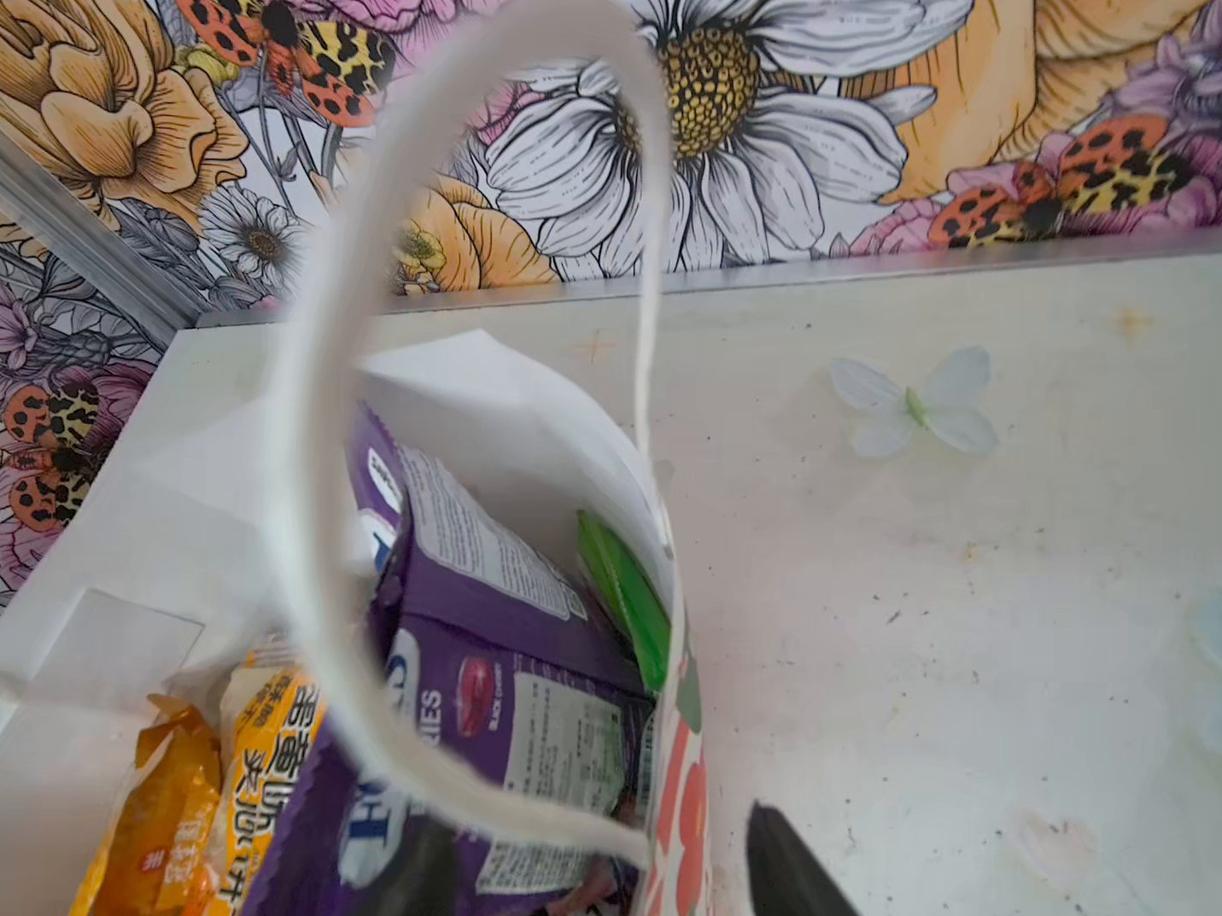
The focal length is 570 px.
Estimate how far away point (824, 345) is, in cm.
44.8
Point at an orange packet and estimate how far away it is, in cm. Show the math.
Location: (134, 887)
Edge pixels: (101, 845), (191, 880)
Size in pixels = √((191 − 101)² + (880 − 845)²) = 97 px
Real size ≈ 2.8 cm
Depth = focal length × real size ÷ size in pixels = 570 × 2.8 ÷ 97 = 16.5 cm
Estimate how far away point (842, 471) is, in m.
0.40
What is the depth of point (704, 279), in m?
0.51
